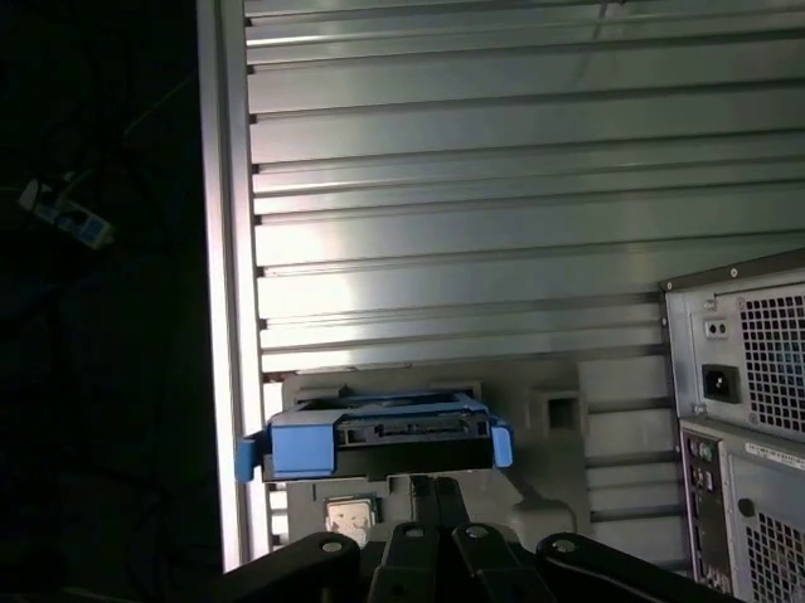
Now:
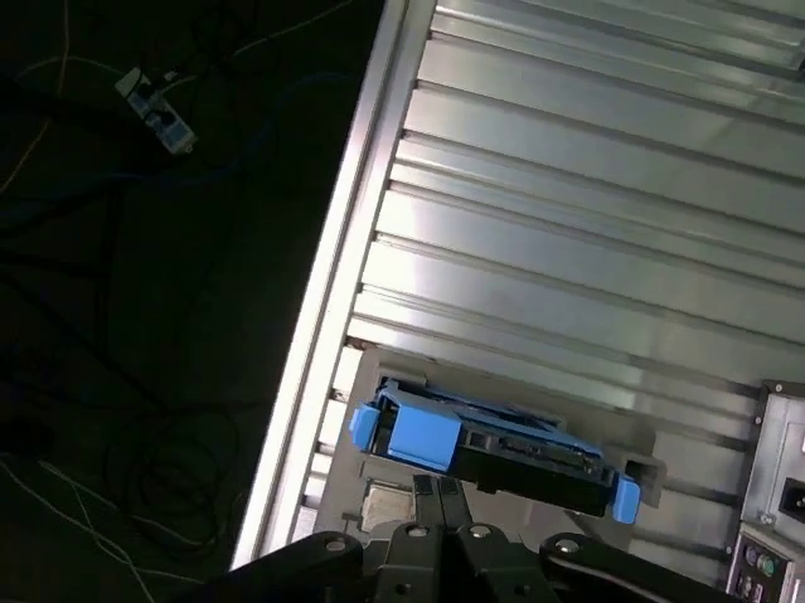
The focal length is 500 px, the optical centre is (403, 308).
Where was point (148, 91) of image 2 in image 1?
[51, 197]
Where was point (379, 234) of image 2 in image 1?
[264, 269]
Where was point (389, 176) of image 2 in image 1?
[254, 212]
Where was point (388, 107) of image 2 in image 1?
[233, 149]
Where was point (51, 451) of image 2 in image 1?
[71, 574]
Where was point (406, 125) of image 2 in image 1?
[254, 159]
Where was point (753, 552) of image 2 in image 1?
[695, 443]
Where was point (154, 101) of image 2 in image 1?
[60, 205]
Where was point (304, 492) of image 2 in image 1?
[272, 532]
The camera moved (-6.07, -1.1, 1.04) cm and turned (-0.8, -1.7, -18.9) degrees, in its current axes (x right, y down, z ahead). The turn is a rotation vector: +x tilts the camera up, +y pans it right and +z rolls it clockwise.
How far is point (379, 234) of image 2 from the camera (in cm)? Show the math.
Same point in image 1: (264, 269)
Lens distortion: small
Without the rotation = (264, 269) rotated by (0.8, 1.7, 18.9) degrees = (300, 222)
Shift in x = 300 − 379 = -79 px
Pixels from centre = 300 − 403 = -103 px
Depth = (focal length × move right − pixels from centre × move ahead) / shift = (500 × (-6.07) − (-103) × 1.04) / (-79) = (-3035 − (-107.12)) / (-79) = -2927.88 / (-79) = 37.1 cm
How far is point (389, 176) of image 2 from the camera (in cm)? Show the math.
Same point in image 1: (254, 212)
Lens distortion: small
Without the rotation = (254, 212) rotated by (0.8, 1.7, 18.9) degrees = (309, 165)
Shift in x = 309 − 389 = -80 px
Pixels from centre = 309 − 403 = -94 px
Depth = (focal length × move right − pixels from centre × move ahead) / shift = (500 × (-6.07) − (-94) × 1.04) / (-80) = (-3035 − (-97.76)) / (-80) = -2937.24 / (-80) = 36.7 cm
